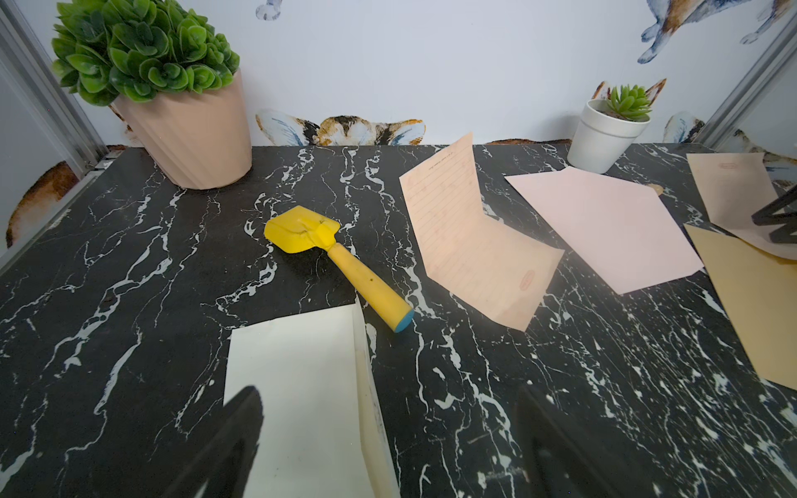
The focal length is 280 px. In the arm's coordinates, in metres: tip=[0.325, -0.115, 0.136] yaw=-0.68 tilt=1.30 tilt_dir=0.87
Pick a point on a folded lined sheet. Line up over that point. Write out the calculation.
Folded lined sheet: at (470, 240)
Spot straight below the gripper: (372, 479)
Offset right in the picture ≈ 0.109 m
Offset up in the picture ≈ 0.215 m
Picture right, in the arm's axes = (cos(yaw), sin(yaw)) = (cos(-0.68), sin(-0.68)) = (0.778, -0.629)
Picture up, in the arm's axes = (-sin(yaw), cos(yaw)) = (0.629, 0.778)
Move = offset right * picture right + offset up * picture up = 0.109 * (0.778, -0.629) + 0.215 * (0.629, 0.778) = (0.220, 0.099) m
New position = tip + move = (0.325, -0.115) + (0.220, 0.099) = (0.545, -0.016) m
Distance to move = sqrt(0.220^2 + 0.099^2) = 0.241 m
Already lined up (within 0.02 m)? 0.241 >= 0.02, so no
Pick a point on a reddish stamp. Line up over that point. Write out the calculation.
Reddish stamp: at (526, 279)
Spot straight below the gripper: (372, 479)
Offset right in the picture ≈ 0.159 m
Offset up in the picture ≈ 0.161 m
Picture right, in the arm's axes = (cos(yaw), sin(yaw)) = (cos(-0.68), sin(-0.68)) = (0.778, -0.629)
Picture up, in the arm's axes = (-sin(yaw), cos(yaw)) = (0.629, 0.778)
Move = offset right * picture right + offset up * picture up = 0.159 * (0.778, -0.629) + 0.161 * (0.629, 0.778) = (0.225, 0.025) m
New position = tip + move = (0.325, -0.115) + (0.225, 0.025) = (0.550, -0.090) m
Distance to move = sqrt(0.225^2 + 0.025^2) = 0.226 m
Already lined up (within 0.02 m)? 0.226 >= 0.02, so no
